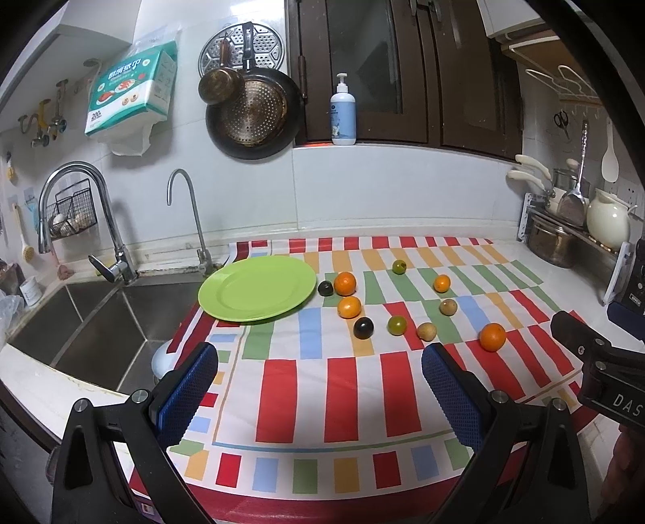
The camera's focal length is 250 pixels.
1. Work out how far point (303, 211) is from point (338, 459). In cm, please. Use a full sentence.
The estimated distance from point (338, 459) to point (303, 211) is 53.2 centimeters.
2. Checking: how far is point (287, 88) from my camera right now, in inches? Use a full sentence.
In this image, the depth of point (287, 88) is roughly 16.4 inches.
